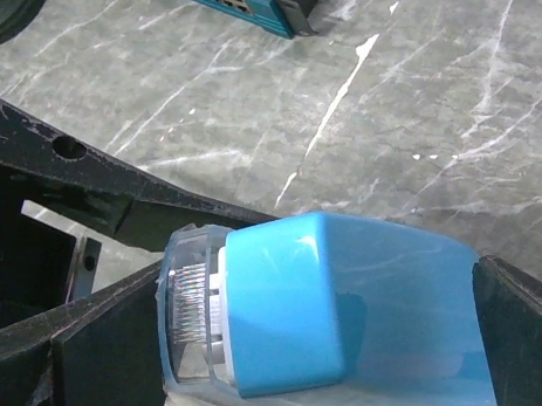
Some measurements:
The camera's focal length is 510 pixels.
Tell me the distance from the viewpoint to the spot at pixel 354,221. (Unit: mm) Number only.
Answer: 120
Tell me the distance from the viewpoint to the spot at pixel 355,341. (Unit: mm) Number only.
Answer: 106
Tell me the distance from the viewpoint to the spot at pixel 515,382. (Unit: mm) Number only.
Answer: 104
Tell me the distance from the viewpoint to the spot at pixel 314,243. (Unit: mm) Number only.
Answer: 109
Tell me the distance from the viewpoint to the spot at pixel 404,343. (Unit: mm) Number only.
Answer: 122
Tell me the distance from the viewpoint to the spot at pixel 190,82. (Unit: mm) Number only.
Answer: 402
